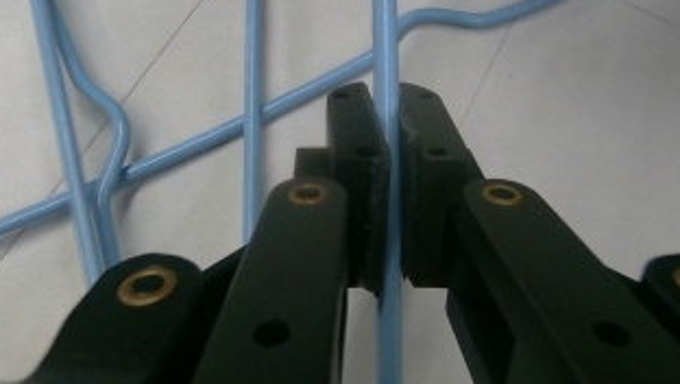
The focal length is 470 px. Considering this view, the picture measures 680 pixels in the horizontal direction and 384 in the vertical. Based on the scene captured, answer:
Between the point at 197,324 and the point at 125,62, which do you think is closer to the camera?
the point at 197,324

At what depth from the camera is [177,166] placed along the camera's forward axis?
0.444ft

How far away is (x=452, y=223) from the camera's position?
0.086 meters

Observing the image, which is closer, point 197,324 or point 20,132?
point 197,324

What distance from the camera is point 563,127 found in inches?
5.59

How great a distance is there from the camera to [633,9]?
154mm

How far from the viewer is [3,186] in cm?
13.2

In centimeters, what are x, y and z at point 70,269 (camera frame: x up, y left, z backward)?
(-2.0, 7.2, -12.7)

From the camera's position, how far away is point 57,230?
0.426 feet

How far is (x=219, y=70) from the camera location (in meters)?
0.144

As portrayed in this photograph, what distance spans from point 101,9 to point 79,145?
0.151 ft

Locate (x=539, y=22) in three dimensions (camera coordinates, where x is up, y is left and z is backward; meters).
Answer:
(0.056, -0.066, -0.151)

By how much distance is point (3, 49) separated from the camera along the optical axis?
144 mm

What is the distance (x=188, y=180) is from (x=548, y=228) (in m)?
0.098

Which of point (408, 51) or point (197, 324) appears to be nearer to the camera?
point (197, 324)

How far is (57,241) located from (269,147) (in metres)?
0.062

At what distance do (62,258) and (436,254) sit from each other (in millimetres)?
100

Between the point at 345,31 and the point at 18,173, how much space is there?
10.4cm

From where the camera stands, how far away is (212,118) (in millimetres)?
140

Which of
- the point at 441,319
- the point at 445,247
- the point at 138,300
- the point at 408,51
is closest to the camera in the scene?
the point at 138,300

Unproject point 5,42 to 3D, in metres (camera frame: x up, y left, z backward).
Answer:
(0.046, 0.103, -0.144)

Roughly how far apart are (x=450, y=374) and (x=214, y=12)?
12.7cm

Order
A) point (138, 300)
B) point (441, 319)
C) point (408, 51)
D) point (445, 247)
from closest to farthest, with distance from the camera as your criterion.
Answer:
point (138, 300)
point (445, 247)
point (441, 319)
point (408, 51)
